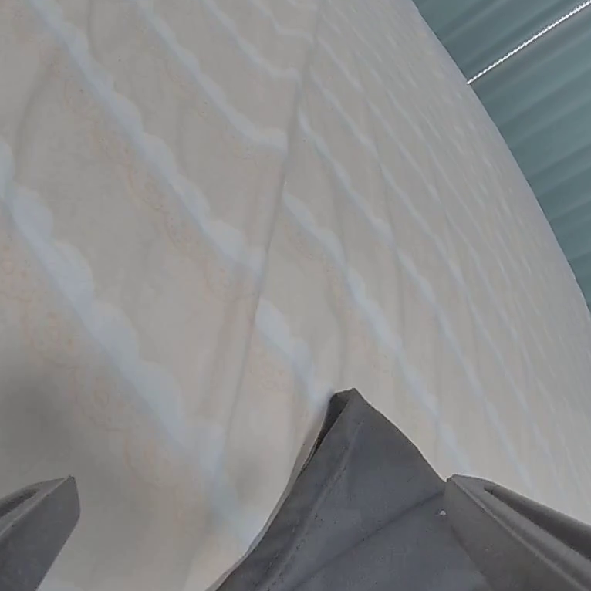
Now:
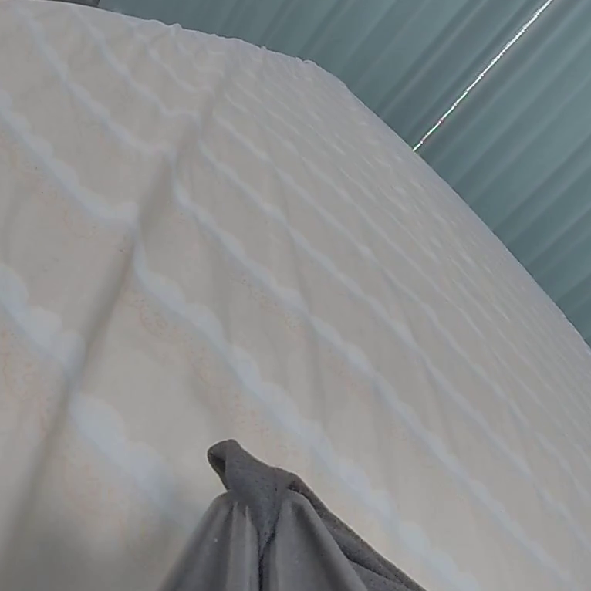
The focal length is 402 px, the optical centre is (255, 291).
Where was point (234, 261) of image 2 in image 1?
[345, 191]
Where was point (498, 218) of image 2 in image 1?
[535, 169]
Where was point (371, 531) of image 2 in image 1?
[424, 424]
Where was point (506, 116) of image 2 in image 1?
[566, 72]
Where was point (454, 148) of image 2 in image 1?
[501, 93]
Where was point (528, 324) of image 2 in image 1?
[544, 280]
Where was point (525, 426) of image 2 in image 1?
[529, 369]
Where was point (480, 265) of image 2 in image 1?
[515, 216]
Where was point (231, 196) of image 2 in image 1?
[338, 126]
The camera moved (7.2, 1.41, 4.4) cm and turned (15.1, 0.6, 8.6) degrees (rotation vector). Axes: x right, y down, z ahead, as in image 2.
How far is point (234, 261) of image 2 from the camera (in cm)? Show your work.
Same point in image 1: (345, 191)
Lens distortion: small
Without the rotation = (345, 191) rotated by (-15.1, -0.6, -8.6) degrees = (330, 287)
Parallax in x = 330 - 234 = 96 px
Pixels from centre = 330 - 255 = 75 px
Depth = (focal length × move right - pixels from centre × move ahead) / parallax = (402 × 7.2 - 75 × 4.4) / 96 = (2894.4 - 330) / 96 = 2564.4 / 96 = 26.7 cm
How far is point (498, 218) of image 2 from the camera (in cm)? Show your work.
Same point in image 1: (535, 169)
Lens distortion: too large to triangulate
Depth ≈ 128.4 cm
